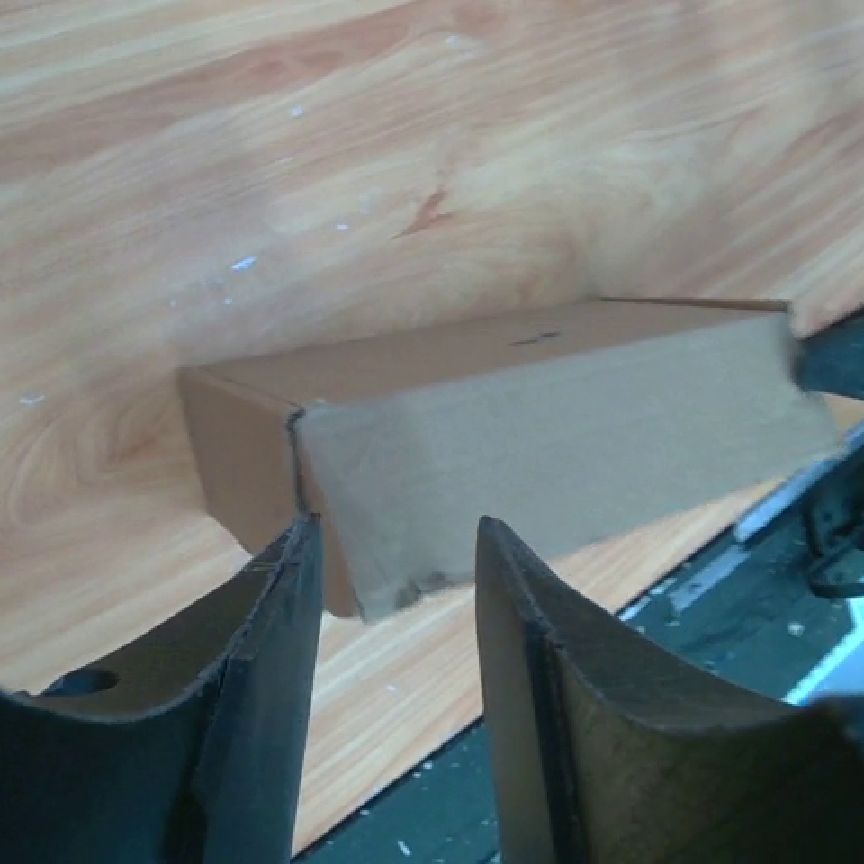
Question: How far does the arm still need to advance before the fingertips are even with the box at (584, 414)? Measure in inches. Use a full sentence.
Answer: Along the gripper's pointing direction, the box at (584, 414) lies ahead of the fingertips by 2.2 in.

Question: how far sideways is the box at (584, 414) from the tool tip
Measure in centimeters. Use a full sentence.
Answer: Compared with the fingertips, the box at (584, 414) sits off to the side by 4.9 cm right.

